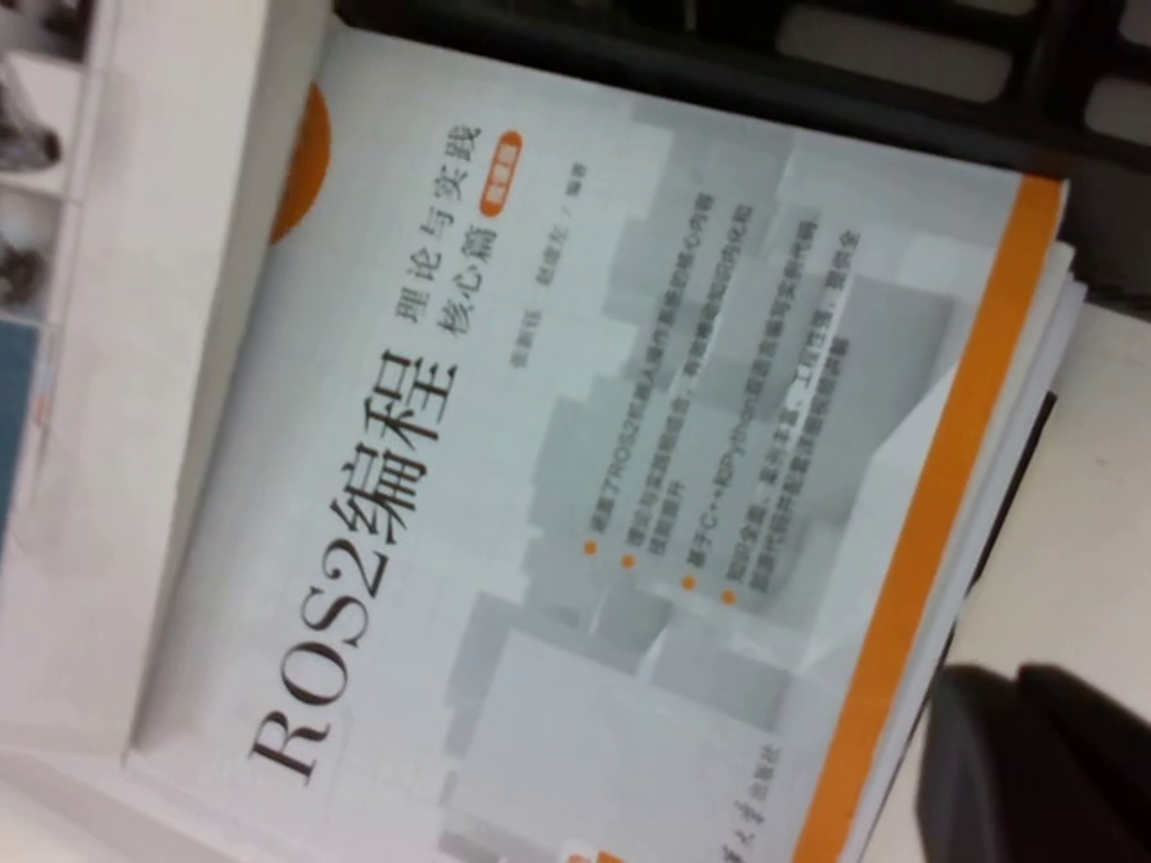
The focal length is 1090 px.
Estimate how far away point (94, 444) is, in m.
0.25
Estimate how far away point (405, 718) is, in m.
0.24
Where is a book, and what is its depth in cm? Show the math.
Pixel: (633, 403)
Edge pixels: (238, 364), (941, 639)
Span in the image = √((941 - 238)² + (639 - 364)²) = 755 px
True span ≈ 17.6 cm
Distance = focal length × true span / span in the image = 1090 × 17.6 / 755 = 25.4 cm
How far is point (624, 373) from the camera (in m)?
0.23
